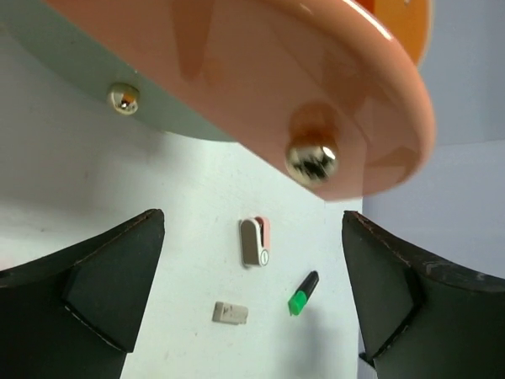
forward end effector travel left to the small shiny knob at (122, 97)	0.107 metres
lateral correction for the small shiny knob at (122, 97)	left
